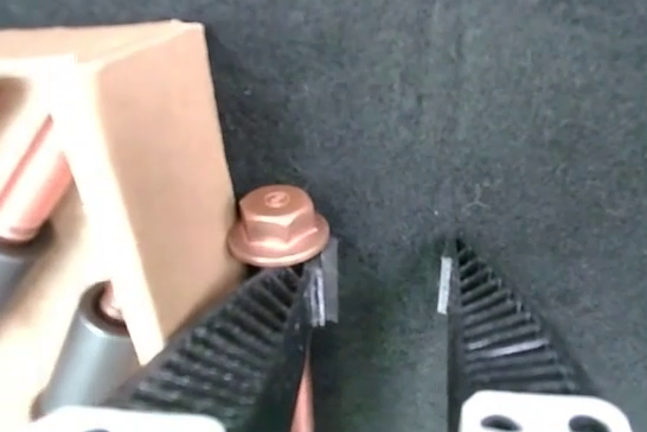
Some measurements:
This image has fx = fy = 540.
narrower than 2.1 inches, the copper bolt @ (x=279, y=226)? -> yes
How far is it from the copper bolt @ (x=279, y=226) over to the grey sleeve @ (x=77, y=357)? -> about 2.2 inches
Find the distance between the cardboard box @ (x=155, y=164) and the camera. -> about 4.1 inches
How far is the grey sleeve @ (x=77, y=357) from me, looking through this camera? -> about 4.9 inches
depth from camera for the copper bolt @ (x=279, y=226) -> about 4.7 inches
